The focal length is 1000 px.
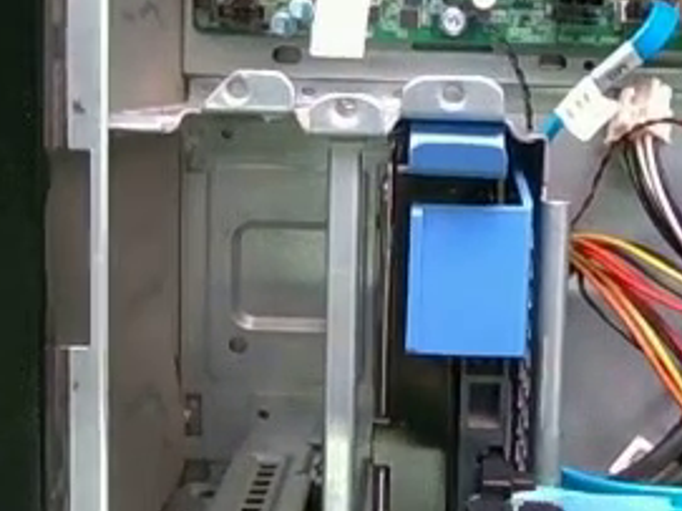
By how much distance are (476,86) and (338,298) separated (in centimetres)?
4.5

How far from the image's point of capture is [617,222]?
317 millimetres

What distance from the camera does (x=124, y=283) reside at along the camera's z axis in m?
0.271

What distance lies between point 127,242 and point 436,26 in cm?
11.3

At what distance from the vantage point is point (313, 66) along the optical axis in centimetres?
31.2

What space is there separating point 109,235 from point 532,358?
78 millimetres

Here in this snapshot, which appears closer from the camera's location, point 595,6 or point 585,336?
point 595,6

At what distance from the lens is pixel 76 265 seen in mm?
167

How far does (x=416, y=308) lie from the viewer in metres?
0.173

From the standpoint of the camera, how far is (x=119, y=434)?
259mm

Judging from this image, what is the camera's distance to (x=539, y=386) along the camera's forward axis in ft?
0.605

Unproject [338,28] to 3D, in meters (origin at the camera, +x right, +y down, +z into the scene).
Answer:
(0.000, -0.056, 0.244)

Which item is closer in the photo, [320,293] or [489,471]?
[489,471]

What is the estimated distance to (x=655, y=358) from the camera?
25.8cm

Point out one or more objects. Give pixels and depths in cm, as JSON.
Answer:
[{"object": "grey bay walls", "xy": [255, 298], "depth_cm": 33.8}]

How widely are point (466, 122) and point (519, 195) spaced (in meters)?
0.017

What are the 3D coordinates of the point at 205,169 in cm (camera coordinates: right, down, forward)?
(-4.4, -2.9, 33.2)

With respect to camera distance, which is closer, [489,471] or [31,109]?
[31,109]
